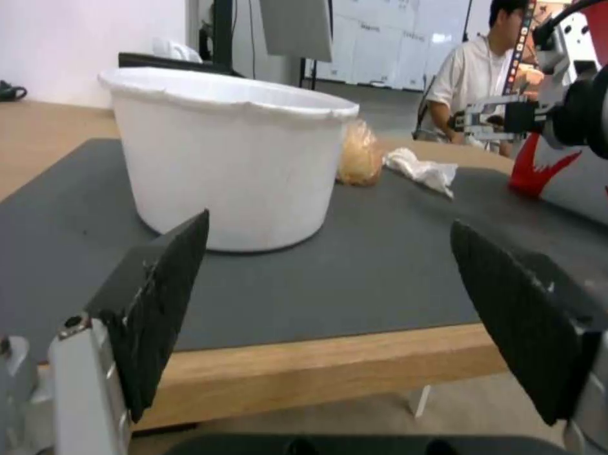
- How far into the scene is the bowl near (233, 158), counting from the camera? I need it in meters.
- 0.225 m
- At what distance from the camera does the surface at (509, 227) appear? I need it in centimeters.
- 38.2 cm
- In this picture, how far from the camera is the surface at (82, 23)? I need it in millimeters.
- 644 mm
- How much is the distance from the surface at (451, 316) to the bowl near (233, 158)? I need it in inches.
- 7.1 in
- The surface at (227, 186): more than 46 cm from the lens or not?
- no
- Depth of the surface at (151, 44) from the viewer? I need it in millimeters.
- 684 mm
